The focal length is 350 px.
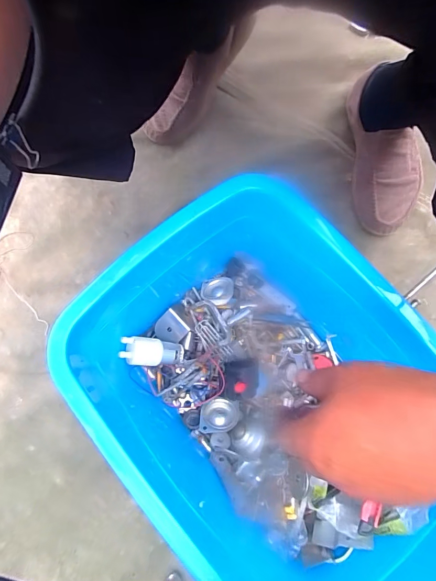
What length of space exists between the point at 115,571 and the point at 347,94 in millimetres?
789

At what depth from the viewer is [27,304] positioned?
1.720 ft

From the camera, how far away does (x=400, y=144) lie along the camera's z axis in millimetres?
504

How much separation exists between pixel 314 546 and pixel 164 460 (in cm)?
19.5

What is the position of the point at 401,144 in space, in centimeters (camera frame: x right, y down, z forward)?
(26.3, -21.0, 50.6)

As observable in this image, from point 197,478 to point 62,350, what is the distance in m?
0.255

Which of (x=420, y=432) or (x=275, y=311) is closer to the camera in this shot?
(x=420, y=432)

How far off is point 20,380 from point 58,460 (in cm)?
12.3

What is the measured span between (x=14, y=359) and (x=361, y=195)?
0.559 metres

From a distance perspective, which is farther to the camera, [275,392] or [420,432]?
[275,392]

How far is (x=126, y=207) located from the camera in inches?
21.71

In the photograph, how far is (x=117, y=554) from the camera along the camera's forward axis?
46.5 centimetres

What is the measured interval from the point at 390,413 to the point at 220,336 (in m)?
0.317

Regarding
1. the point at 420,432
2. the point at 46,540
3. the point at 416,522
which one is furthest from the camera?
the point at 46,540

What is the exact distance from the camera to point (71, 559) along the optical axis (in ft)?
1.508

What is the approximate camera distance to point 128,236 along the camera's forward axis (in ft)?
1.787

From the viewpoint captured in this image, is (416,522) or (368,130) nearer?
(416,522)

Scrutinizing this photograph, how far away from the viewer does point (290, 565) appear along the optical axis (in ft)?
1.260

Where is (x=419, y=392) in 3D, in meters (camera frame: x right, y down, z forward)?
(0.102, 0.052, 0.179)

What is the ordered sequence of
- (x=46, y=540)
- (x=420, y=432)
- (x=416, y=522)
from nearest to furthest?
(x=420, y=432) < (x=416, y=522) < (x=46, y=540)

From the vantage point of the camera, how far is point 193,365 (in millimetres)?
475

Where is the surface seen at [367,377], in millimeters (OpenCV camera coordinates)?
(86, 50, 204)

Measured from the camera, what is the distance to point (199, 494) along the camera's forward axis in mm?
432
